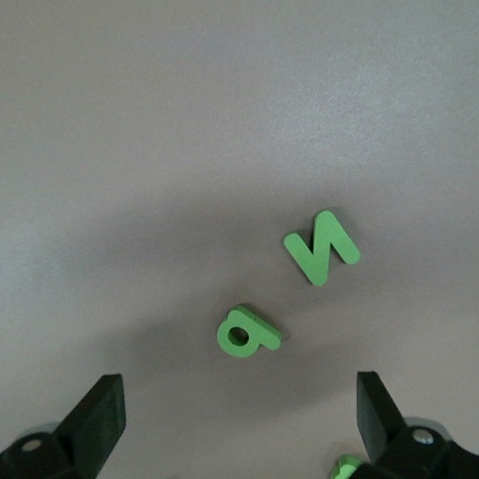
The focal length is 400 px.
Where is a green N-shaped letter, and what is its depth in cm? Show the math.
Pixel: (330, 233)
Edges: (299, 264), (345, 232)
Apparent size = √((345 - 299)² + (264 - 232)²) = 56 px
Real size ≈ 2.9 cm
Distance = focal length × real size / apparent size = 400 × 2.9 / 56 = 20.7 cm
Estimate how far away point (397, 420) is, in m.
0.115
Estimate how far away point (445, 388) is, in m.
0.219
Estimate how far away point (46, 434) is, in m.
0.109
